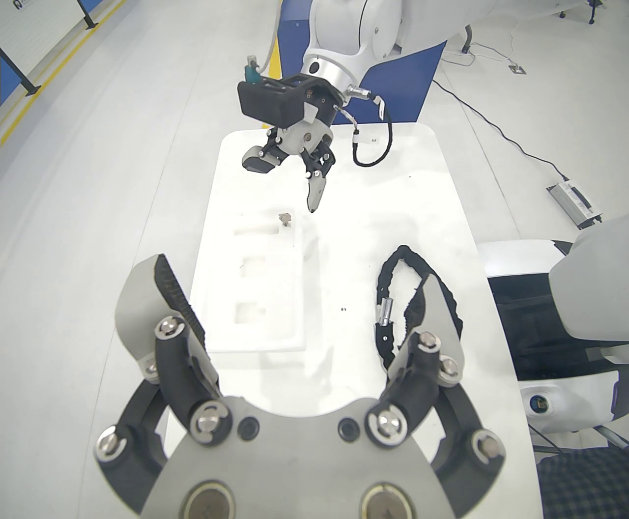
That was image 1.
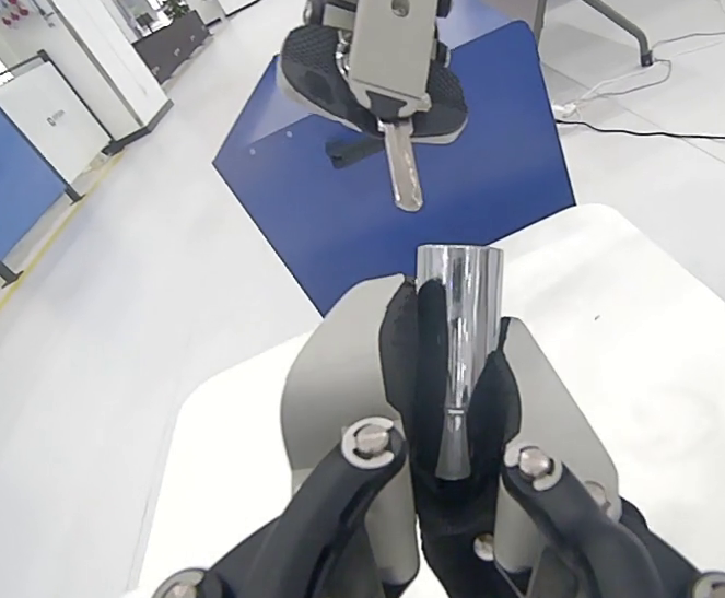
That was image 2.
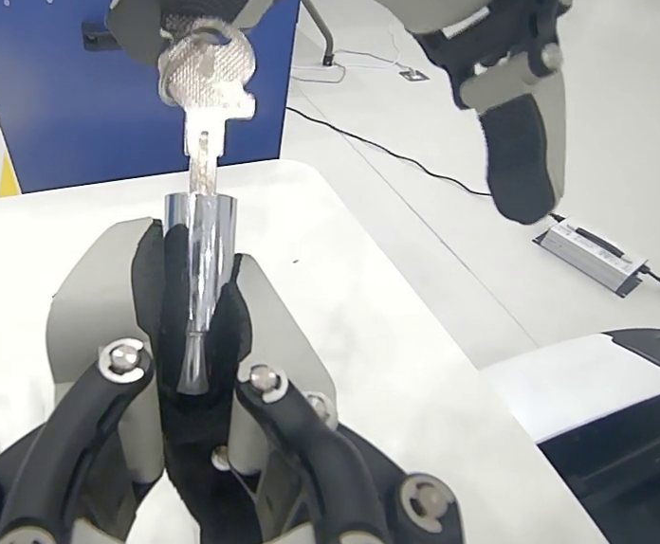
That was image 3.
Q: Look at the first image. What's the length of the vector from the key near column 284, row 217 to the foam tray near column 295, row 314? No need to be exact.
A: 21 centimetres
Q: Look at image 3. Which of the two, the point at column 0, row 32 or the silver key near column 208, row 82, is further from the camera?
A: The point at column 0, row 32
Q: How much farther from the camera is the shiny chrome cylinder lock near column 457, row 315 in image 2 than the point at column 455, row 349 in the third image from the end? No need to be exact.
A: 3 centimetres
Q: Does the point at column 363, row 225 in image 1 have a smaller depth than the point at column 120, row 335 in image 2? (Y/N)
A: Y
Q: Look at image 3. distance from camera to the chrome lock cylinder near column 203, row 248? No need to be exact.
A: 11 centimetres
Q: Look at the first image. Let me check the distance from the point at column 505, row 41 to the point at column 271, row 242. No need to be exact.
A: 318 centimetres
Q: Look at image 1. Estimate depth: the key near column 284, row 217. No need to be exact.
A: 49 centimetres
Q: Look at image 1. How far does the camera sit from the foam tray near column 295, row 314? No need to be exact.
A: 41 centimetres
